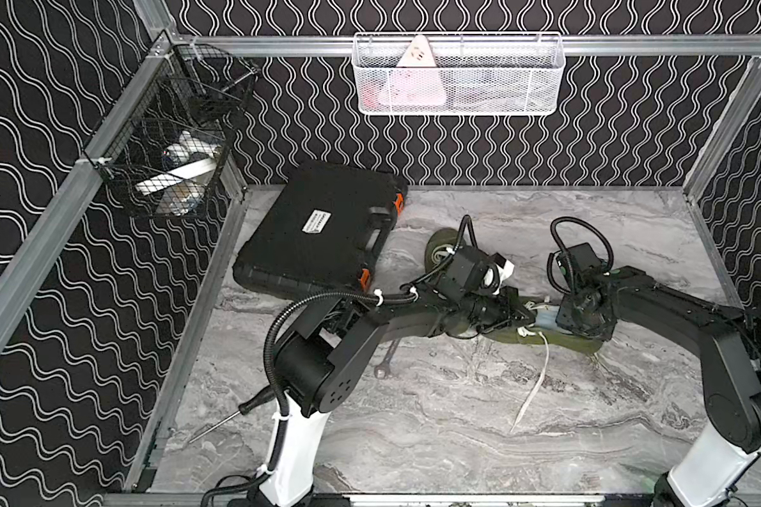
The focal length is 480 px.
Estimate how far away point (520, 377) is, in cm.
91.9
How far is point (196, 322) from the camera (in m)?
1.033
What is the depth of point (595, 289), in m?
0.709
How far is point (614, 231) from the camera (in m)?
1.158
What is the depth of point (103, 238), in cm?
78.1
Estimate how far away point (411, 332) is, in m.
0.682
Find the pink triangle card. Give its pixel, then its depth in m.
(415, 80), 0.881 m
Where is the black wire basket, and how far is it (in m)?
(164, 152), 0.855 m
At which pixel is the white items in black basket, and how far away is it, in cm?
(187, 165), 76.1 cm
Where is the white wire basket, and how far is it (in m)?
(396, 73), 0.911 m
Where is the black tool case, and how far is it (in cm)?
(317, 208), 108.9 cm
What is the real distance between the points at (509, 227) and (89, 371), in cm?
85.6
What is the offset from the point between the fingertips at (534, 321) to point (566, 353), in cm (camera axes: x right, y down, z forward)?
7.1, 7.0, 3.7
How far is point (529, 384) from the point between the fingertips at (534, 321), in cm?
12.0
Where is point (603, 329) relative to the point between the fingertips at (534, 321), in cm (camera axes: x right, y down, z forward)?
11.5, 0.6, -5.2
